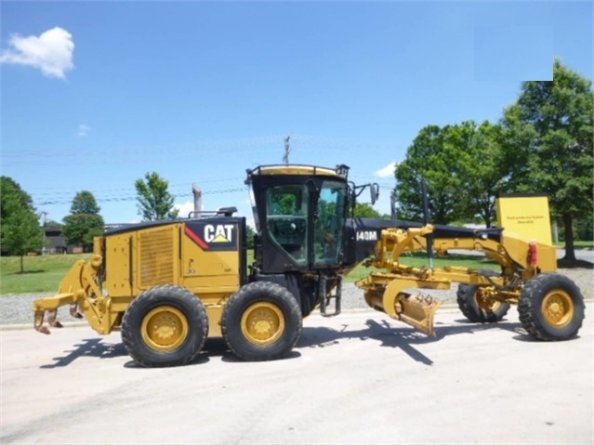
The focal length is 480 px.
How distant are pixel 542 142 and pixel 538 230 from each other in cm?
1707

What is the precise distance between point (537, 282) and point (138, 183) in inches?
1101

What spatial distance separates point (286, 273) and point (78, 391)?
136 inches

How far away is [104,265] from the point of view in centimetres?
789

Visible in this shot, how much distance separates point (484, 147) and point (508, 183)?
27.7 ft

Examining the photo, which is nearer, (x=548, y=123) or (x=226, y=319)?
(x=226, y=319)

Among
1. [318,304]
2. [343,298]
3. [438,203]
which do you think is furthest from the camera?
[438,203]

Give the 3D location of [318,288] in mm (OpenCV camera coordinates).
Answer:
(363, 1120, 8227)

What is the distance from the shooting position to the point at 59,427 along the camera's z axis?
188 inches

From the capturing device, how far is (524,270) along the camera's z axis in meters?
9.17

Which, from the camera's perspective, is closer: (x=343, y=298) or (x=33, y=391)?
(x=33, y=391)

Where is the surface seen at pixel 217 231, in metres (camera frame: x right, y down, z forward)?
(-1.26, 0.15, 7.73)

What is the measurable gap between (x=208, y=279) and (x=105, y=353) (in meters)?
2.23

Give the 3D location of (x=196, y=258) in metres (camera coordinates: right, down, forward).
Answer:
(-1.60, 0.58, 7.71)

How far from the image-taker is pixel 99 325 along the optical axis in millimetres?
7535

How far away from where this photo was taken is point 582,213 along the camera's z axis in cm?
2391

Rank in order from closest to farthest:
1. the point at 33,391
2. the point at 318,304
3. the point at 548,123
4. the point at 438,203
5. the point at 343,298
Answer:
the point at 33,391, the point at 318,304, the point at 343,298, the point at 548,123, the point at 438,203

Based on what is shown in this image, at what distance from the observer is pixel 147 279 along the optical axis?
7.71 metres

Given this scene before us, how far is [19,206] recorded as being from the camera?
38.8 m

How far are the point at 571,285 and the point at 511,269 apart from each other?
3.80ft

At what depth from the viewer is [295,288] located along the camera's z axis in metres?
8.03

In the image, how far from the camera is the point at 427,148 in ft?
142

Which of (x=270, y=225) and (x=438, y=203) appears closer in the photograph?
(x=270, y=225)
